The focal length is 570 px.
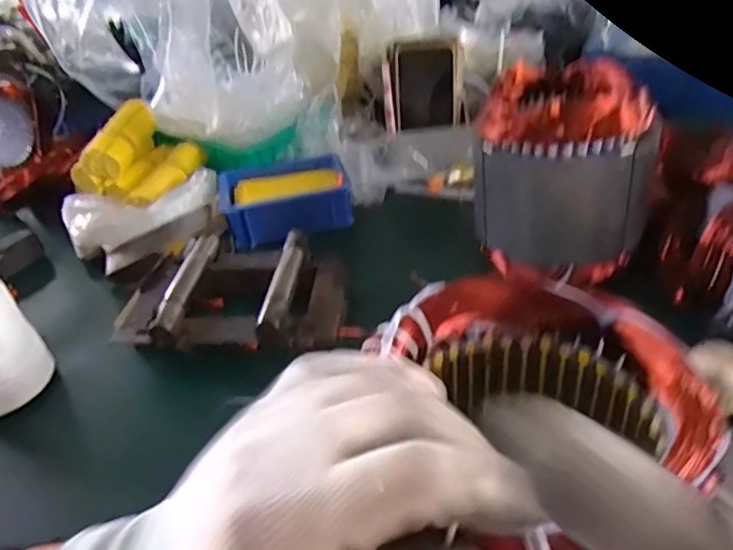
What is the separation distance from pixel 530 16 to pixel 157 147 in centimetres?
57.8

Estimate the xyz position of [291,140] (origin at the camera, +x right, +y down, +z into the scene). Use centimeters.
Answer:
(-9.6, -17.1, 72.9)

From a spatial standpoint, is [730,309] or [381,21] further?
[381,21]

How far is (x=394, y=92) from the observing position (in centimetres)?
73.7

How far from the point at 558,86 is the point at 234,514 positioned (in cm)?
51.2

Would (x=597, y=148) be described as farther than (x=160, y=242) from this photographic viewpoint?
No

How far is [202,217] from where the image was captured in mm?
612

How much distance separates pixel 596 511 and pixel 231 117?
632 mm

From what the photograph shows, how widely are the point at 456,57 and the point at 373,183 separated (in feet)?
0.639

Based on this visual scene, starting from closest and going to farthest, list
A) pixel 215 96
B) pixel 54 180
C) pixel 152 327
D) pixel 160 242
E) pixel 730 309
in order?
pixel 730 309, pixel 152 327, pixel 160 242, pixel 215 96, pixel 54 180

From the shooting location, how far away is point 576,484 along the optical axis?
0.102m

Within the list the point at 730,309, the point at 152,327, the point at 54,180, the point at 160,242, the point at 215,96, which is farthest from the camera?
the point at 54,180

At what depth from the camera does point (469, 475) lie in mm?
155

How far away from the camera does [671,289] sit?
1.623 ft

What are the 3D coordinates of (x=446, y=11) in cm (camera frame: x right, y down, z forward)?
(13.6, -45.0, 97.2)

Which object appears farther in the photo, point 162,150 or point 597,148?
point 162,150

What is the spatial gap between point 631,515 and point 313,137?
2.232ft

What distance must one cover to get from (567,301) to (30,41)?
128.9 cm

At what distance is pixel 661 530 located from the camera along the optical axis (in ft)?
0.319

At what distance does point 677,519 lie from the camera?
9.7cm

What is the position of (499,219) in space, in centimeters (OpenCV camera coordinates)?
(12.4, -5.2, 53.5)

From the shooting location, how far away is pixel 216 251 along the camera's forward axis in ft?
1.909

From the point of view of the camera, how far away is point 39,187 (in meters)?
0.763
